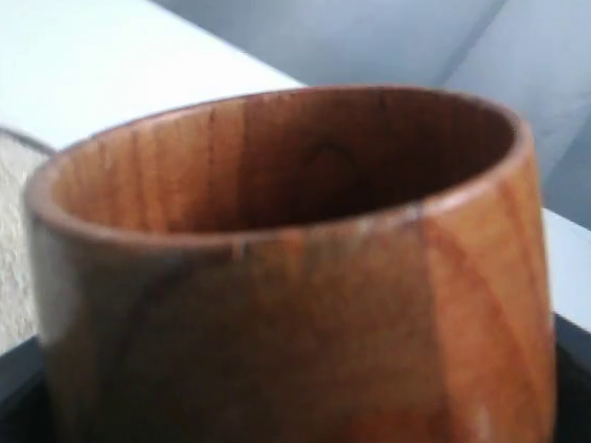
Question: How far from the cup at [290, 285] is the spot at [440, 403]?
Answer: 2.4cm or so.

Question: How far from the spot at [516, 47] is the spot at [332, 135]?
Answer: 58.1cm or so.

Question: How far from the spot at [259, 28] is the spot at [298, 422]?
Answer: 74.3cm or so.

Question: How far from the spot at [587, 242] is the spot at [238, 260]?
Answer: 56.9cm or so.

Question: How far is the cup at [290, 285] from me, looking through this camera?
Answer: Somewhere near 5.7cm.

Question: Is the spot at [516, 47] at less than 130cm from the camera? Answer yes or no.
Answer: yes

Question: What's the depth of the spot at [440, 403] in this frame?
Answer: 6.4cm from the camera.

